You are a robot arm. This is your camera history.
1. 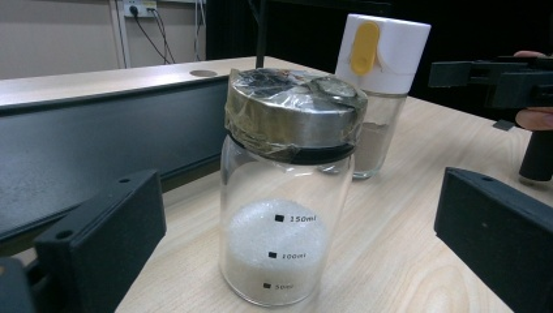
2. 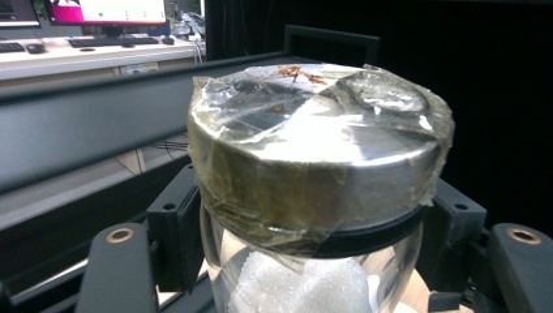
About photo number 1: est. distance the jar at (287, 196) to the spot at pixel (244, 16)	1.467 metres
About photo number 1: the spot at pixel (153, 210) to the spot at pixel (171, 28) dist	1.796 metres
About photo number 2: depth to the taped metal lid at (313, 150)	0.054 metres
